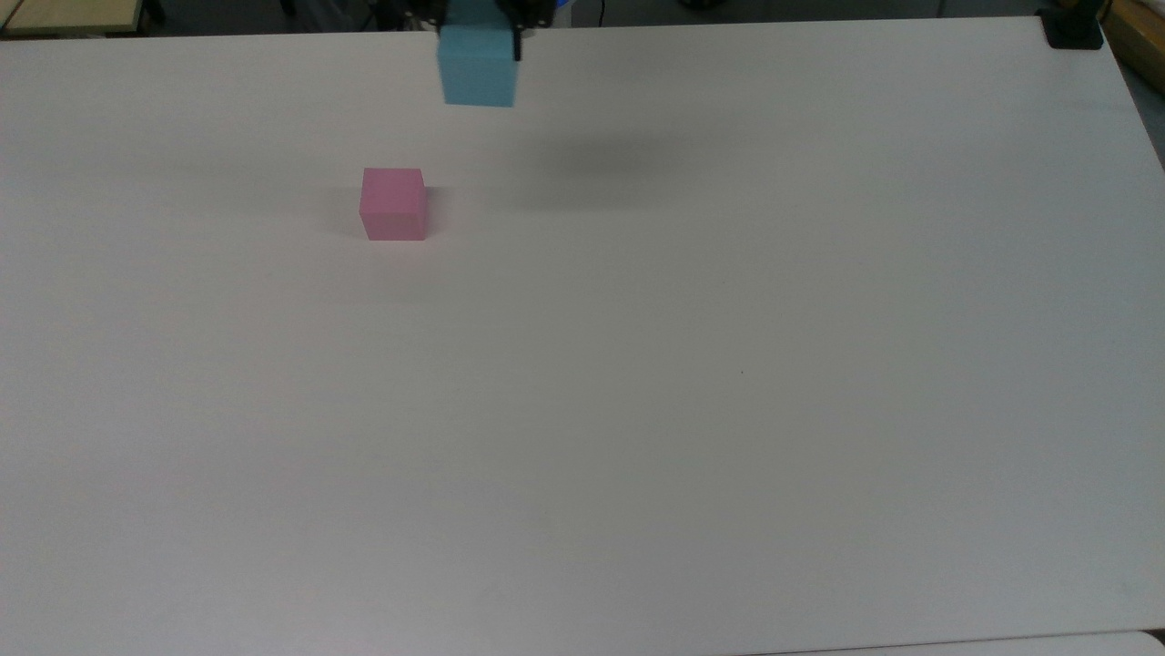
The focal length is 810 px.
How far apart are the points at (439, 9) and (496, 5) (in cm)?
5.0
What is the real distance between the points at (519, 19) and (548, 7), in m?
0.028
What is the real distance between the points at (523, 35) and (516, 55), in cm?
2.0
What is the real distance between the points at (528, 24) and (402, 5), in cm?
10.0
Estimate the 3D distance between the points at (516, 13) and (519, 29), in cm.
1.7
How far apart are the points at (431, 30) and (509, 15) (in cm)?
7.2
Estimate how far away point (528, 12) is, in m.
0.647
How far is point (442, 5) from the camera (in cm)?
63.0
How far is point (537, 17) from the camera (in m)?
0.642
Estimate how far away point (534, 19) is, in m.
0.644
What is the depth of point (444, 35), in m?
0.684
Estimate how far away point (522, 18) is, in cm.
64.6
